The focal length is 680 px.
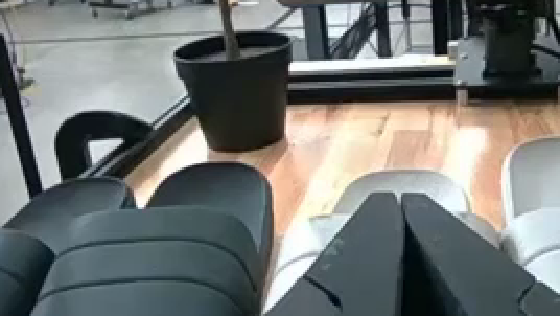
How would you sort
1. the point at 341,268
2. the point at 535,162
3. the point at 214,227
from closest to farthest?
1. the point at 341,268
2. the point at 214,227
3. the point at 535,162

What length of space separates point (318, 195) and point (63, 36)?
16.481 ft

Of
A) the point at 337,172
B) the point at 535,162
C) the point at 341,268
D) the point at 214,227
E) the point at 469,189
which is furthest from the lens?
the point at 337,172

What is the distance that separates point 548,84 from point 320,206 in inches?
12.75

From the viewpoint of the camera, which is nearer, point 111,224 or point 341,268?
point 341,268

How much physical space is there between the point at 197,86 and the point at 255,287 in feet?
1.25

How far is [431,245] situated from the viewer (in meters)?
0.08

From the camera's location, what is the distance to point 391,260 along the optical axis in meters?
0.08

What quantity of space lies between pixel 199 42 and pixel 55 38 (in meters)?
4.80

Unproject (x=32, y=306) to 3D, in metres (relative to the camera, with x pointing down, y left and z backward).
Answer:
(0.064, 0.107, -0.312)

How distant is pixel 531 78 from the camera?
727mm

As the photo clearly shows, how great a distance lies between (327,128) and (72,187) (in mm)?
340

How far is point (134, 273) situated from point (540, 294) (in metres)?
0.25

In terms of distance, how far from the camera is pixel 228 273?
0.997ft

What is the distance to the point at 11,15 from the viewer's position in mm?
5546

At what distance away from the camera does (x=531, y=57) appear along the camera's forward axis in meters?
0.74

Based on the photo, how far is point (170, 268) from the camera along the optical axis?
299 millimetres

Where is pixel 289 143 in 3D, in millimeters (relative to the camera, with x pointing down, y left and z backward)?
(-16, -11, -708)

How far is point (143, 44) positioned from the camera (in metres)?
4.71

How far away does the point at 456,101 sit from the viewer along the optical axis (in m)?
0.76

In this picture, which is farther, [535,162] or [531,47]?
[531,47]

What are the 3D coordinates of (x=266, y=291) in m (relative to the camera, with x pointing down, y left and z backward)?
(0.066, 0.006, -0.344)

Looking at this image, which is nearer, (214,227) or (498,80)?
(214,227)
